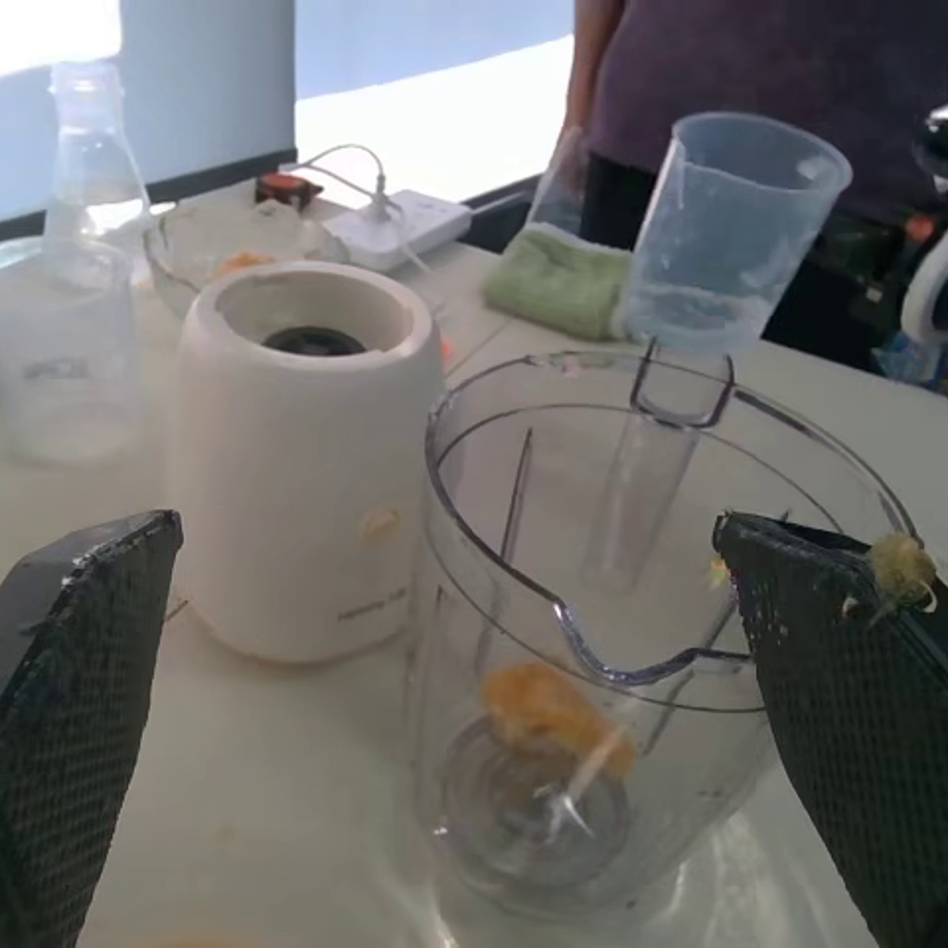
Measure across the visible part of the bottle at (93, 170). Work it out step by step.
Actual size ≈ 6.4 cm
Edges: (56, 169), (139, 172)
Apparent size = √((139 - 56)² + (172 - 169)²) = 83 px
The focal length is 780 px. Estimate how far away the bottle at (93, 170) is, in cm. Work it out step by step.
Depth = focal length · actual size / apparent size = 780 · 6.4 / 83 = 60.1 cm
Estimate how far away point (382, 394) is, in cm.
30.9
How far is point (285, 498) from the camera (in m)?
0.32
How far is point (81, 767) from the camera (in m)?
0.07
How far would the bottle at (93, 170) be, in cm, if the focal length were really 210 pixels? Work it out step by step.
Depth = focal length · actual size / apparent size = 210 · 6.4 / 83 = 16.2 cm
